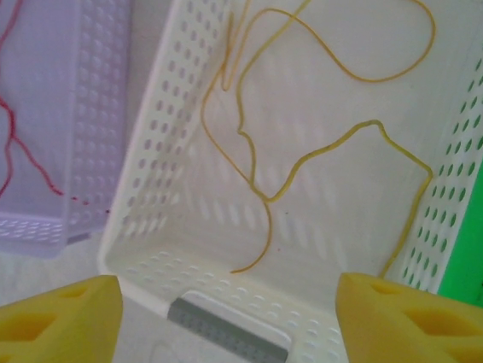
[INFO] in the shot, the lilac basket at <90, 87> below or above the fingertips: above
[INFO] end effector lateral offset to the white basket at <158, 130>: left by 2 inches
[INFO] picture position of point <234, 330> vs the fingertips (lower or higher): lower
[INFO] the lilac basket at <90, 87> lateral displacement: left by 4 inches
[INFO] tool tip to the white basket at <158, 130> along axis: 7 inches
